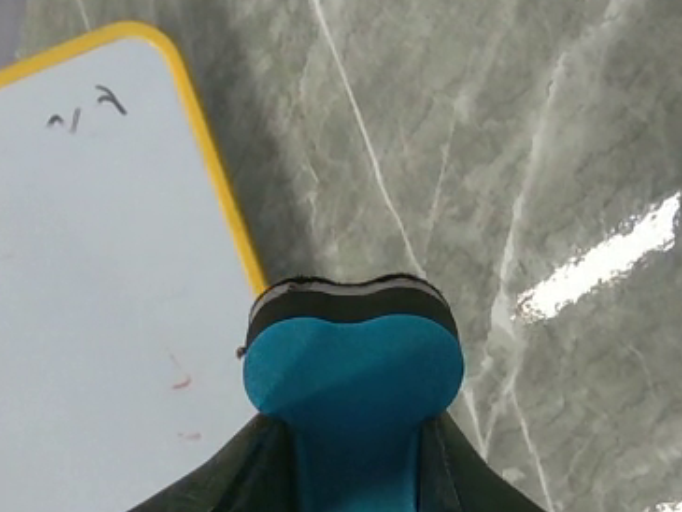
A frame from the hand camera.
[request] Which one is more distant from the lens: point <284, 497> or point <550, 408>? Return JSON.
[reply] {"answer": "point <550, 408>"}
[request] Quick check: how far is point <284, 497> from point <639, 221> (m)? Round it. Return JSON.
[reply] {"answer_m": 0.12}
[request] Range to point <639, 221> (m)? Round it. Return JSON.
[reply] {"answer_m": 0.19}
